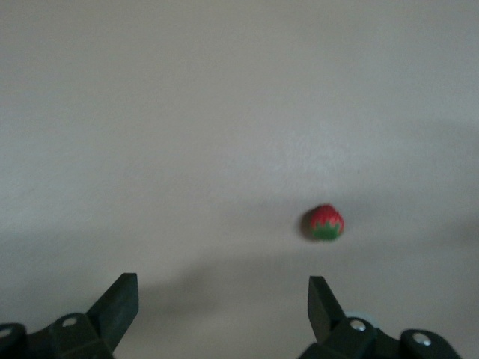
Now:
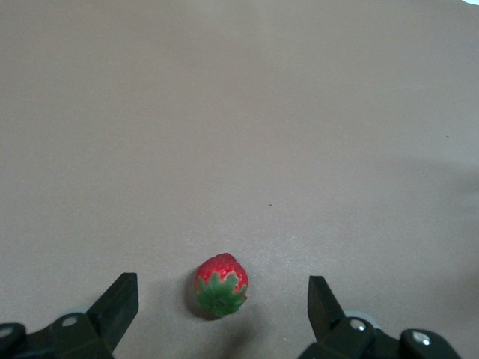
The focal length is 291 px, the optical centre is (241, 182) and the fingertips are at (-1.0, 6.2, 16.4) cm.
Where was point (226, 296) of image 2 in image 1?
[333, 235]
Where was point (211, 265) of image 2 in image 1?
[324, 214]
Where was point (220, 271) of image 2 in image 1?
[331, 220]
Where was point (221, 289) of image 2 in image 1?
[331, 231]
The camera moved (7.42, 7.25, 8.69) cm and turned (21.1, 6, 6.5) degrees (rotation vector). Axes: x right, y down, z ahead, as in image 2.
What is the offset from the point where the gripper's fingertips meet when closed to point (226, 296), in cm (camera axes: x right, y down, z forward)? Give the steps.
Match in image 1: (333, 235)
Lens distortion: small
Corrected for the turn = (333, 235) rotated by (-21.1, -6, -6.5) degrees = (323, 345)
Parallax in x = 323 - 226 = 97 px
Pixels from centre = 323 - 241 = 82 px
Depth = (focal length * move right - pixels from centre * move ahead) / parallax = (291 * 7.42 - 82 * 8.69) / 97 = (2159.22 - 712.58) / 97 = 1446.64 / 97 = 14.9 cm
Right of the camera = (x - centre x) * depth / focal length = (226 - 241) * 14.9 / 291 = -0.8 cm
Down from the camera = (y - centre y) * depth / focal length = (296 - 182) * 14.9 / 291 = 5.8 cm
From the fingertips = (right, down, depth) - fingertips = (-0.8, 5.8, 14.9) - (-1.0, 6.2, 16.4) = (0.2, -0.4, -1.5) cm
Would the fingertips close on that exact spot? yes
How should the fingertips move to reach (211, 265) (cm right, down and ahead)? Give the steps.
Match in image 1: (324, 214)
Lens distortion: small
Corrected for the turn = (324, 214) rotated by (-21.1, -6, -6.5) degrees = (309, 321)
Parallax in x = 309 - 211 = 98 px
Pixels from centre = 309 - 241 = 68 px
Depth = (focal length * move right - pixels from centre * move ahead) / parallax = (291 * 7.42 - 68 * 8.69) / 98 = (2159.22 - 590.92) / 98 = 1568.3 / 98 = 16.0 cm
Right of the camera = (x - centre x) * depth / focal length = (211 - 241) * 16.0 / 291 = -1.6 cm
Down from the camera = (y - centre y) * depth / focal length = (265 - 182) * 16.0 / 291 = 4.6 cm
From the fingertips = (right, down, depth) - fingertips = (-1.6, 4.6, 16.0) - (-1.0, 6.2, 16.4) = (-0.6, -1.6, -0.4) cm
Would the fingertips close on that exact spot? maybe
